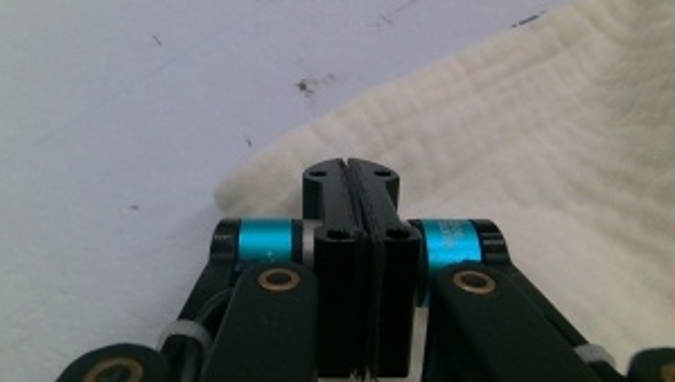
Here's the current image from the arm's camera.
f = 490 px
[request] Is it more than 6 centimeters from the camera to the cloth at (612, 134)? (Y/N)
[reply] Y.
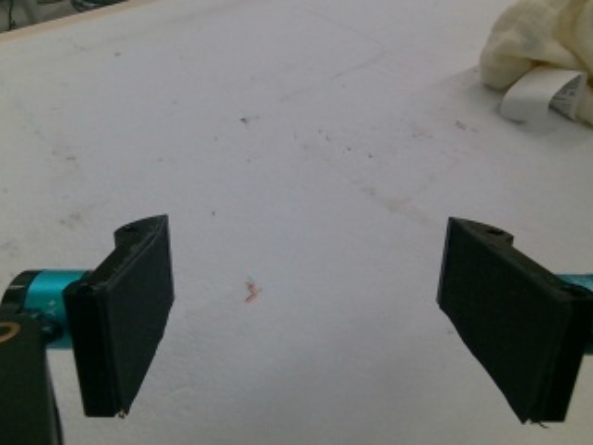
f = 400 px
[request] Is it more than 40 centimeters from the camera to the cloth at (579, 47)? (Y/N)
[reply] N.
